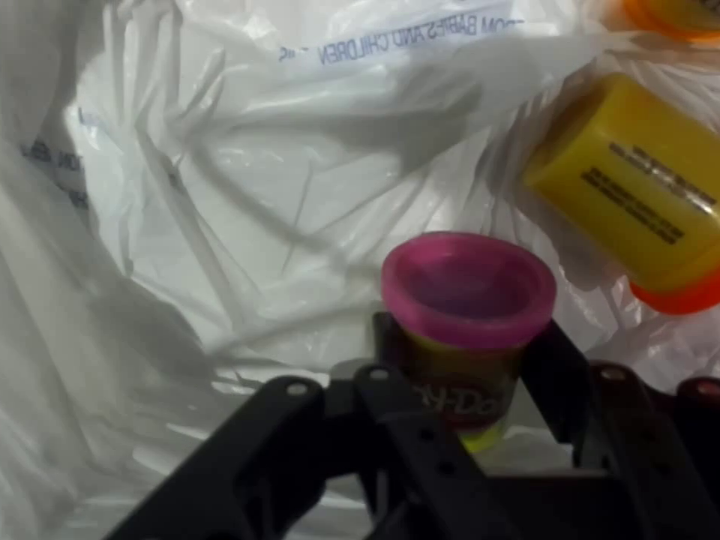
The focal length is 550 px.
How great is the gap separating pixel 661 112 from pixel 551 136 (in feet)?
0.093

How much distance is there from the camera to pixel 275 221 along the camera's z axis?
0.180m

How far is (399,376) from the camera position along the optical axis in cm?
12.4

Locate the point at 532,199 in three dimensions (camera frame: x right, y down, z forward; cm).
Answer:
(5.4, -2.2, 17.3)

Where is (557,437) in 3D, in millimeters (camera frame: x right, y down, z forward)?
(50, 43, 140)

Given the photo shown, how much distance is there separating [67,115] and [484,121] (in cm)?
12.4

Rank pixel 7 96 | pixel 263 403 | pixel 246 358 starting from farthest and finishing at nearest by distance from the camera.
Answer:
pixel 246 358 > pixel 7 96 > pixel 263 403

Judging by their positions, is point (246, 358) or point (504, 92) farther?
point (246, 358)

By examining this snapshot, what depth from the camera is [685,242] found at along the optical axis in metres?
0.139

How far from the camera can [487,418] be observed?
0.537ft

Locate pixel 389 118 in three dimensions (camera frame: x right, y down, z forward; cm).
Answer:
(0.9, -4.4, 16.1)

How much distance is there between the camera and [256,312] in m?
0.194

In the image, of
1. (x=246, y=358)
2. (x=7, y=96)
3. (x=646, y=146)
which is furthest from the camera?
(x=246, y=358)

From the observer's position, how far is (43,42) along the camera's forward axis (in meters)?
0.157

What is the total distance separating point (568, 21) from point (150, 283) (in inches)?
5.94

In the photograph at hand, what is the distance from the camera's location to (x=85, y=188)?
0.175m

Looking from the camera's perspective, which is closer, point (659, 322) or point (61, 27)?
point (61, 27)

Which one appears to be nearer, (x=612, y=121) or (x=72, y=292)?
(x=612, y=121)

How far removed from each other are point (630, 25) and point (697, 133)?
3.6 centimetres

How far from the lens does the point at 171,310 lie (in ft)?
0.633

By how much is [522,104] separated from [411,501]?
11.6 centimetres

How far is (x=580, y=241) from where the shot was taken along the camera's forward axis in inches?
7.02

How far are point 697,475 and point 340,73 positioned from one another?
129 mm
